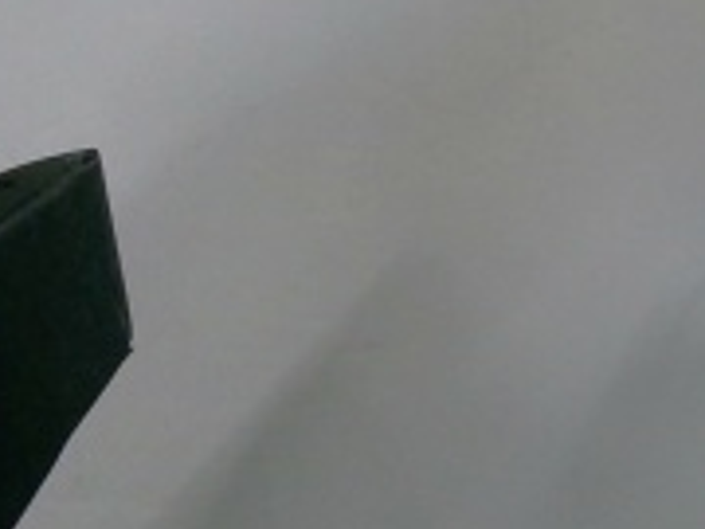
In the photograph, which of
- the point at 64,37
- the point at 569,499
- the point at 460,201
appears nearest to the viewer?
the point at 569,499

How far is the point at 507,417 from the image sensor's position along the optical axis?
0.382ft

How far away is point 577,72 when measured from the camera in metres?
0.14

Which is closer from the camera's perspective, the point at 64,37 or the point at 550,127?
the point at 550,127

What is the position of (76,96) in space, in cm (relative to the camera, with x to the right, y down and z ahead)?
(-4.9, -3.0, 15.7)

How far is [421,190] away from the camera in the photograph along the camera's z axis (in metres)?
0.13

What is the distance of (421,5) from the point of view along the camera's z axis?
0.15 m

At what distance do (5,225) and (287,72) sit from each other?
0.08 metres

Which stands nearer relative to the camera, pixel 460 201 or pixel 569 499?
pixel 569 499

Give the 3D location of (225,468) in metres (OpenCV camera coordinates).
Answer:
(-0.017, 0.028, 0.122)

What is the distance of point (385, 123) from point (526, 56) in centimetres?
2.7

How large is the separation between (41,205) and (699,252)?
0.288 feet

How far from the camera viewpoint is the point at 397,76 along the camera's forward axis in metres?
0.14

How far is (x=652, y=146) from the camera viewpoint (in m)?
0.13

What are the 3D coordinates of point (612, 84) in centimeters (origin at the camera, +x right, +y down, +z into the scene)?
(4.3, -3.0, 13.4)

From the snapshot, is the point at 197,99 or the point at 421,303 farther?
the point at 197,99

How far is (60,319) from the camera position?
8.6cm

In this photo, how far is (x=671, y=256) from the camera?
0.12m

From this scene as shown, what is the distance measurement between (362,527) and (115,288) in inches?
1.81

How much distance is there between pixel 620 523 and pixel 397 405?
3.4cm

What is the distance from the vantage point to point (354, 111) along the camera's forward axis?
143 millimetres

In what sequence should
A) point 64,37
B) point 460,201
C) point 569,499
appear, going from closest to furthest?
point 569,499
point 460,201
point 64,37

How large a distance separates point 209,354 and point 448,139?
0.164 feet
